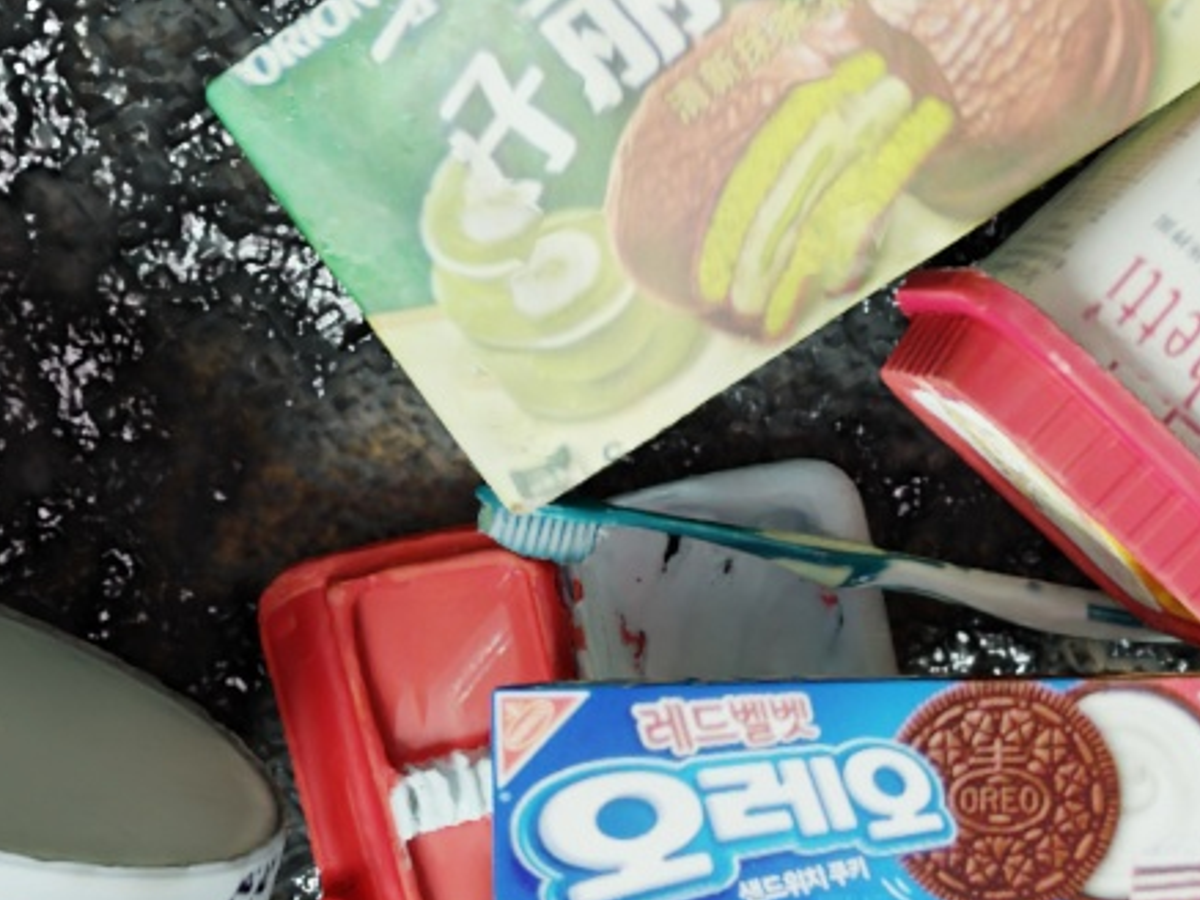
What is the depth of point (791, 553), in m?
0.617
